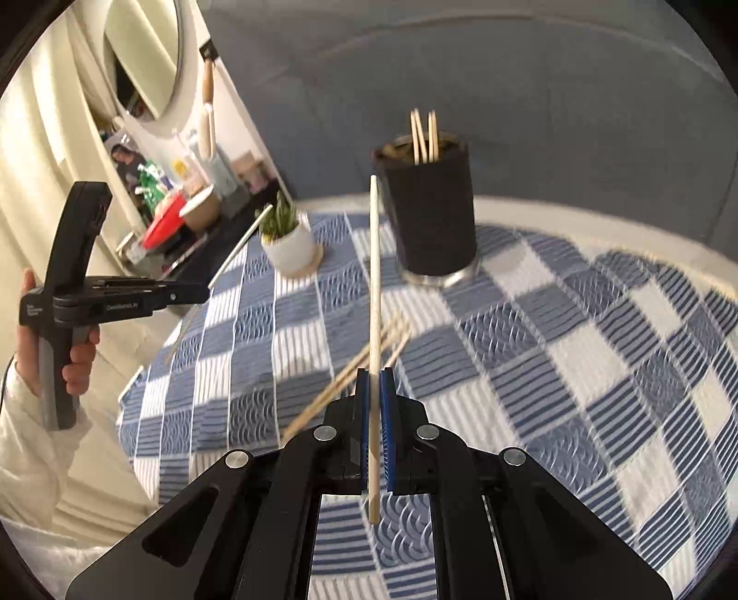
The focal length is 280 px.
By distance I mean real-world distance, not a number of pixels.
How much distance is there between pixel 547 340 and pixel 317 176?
54.2cm

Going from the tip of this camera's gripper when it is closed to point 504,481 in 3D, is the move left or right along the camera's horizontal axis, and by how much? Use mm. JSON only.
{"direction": "right", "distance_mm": 34}

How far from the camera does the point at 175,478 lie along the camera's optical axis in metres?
0.255

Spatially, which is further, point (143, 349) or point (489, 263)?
point (143, 349)

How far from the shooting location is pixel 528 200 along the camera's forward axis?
1.288ft

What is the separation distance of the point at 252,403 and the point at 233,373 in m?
0.065

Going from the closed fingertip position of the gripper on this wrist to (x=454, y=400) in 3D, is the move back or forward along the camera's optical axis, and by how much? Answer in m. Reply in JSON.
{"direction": "forward", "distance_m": 0.120}

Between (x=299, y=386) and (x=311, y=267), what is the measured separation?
7.77 inches

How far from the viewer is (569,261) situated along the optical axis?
0.307 meters

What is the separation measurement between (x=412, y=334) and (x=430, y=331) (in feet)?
0.069

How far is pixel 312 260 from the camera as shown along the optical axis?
431 mm

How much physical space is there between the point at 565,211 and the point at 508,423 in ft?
1.187

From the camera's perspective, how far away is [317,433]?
7.8cm

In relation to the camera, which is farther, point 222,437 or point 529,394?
point 222,437

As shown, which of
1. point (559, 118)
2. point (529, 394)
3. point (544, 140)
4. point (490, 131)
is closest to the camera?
point (529, 394)

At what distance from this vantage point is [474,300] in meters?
0.317

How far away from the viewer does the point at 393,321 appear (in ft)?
1.084

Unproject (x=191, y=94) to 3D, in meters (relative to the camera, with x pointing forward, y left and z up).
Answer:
(0.470, 0.463, 0.554)

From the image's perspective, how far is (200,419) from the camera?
0.310 metres

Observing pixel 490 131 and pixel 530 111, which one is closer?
pixel 530 111

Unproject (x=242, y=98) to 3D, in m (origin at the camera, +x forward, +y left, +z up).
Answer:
(0.456, 0.281, 0.466)

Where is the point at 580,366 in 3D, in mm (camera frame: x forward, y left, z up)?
(223, -214, -59)

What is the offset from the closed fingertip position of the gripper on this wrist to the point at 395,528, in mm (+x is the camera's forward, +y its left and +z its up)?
(56, -21, -150)

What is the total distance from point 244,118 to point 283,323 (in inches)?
20.00

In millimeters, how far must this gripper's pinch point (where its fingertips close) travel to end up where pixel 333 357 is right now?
198

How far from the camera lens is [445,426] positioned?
23.5cm

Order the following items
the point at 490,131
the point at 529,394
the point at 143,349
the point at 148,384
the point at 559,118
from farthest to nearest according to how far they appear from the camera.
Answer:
the point at 143,349 → the point at 148,384 → the point at 490,131 → the point at 559,118 → the point at 529,394
